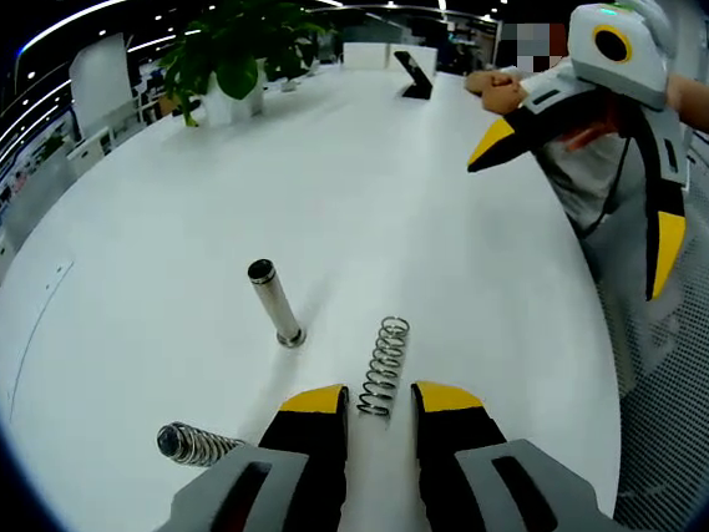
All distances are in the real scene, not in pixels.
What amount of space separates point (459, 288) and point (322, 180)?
0.587 feet

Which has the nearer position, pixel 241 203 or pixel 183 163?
pixel 241 203

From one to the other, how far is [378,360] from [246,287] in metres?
0.10

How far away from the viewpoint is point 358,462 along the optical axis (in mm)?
101

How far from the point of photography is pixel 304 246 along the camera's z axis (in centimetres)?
20.1

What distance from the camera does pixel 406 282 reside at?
17.5cm

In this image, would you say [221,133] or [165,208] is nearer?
[165,208]

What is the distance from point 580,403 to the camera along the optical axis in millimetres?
102

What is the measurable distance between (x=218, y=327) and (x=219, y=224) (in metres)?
0.11

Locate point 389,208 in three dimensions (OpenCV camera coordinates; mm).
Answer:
(31, -51, 230)

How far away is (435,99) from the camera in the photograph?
1.876 ft

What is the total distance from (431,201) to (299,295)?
0.499 ft

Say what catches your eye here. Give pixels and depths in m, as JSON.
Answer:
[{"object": "white table", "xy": [465, 208], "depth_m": 0.230}, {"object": "loose spring", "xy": [385, 361], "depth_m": 0.138}, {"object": "bare pin", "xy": [272, 302], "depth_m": 0.116}]

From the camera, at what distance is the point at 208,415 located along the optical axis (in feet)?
0.37

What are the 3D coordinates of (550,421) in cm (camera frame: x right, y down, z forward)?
(11.0, 9.1, 10.0)

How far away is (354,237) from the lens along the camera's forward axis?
0.674 feet

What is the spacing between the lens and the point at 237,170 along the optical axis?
296mm

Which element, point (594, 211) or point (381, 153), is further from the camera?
point (594, 211)
